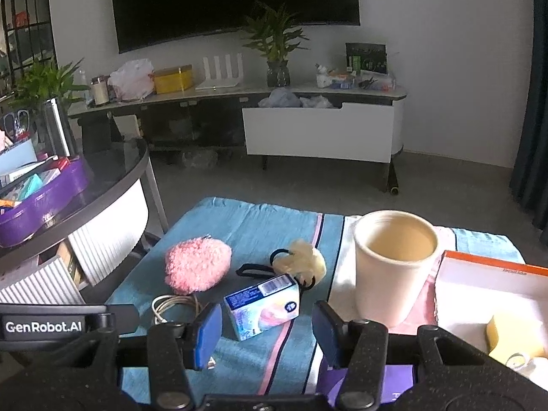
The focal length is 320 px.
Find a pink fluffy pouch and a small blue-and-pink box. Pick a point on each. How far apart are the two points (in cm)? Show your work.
Pink fluffy pouch: pixel (198, 265), depth ≈ 34.8 cm
Small blue-and-pink box: pixel (263, 311), depth ≈ 30.4 cm
Difference in the image plane ≈ 8.4 cm
Depth difference = 34.8 − 30.4 = 4.4 cm
Total distance = √(difference in the image plane² + depth difference²) = √(8.4² + 4.4²) = 9.5 cm
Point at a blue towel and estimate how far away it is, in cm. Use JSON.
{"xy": [255, 224], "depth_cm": 49.0}
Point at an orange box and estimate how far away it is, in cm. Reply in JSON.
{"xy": [517, 305], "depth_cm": 29.1}
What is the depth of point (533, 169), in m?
0.992
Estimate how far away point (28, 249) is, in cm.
41.4
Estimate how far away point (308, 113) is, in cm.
110.6
